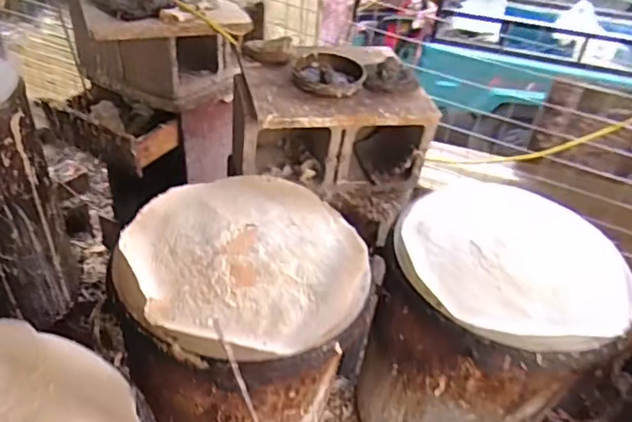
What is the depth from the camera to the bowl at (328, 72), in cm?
106.9
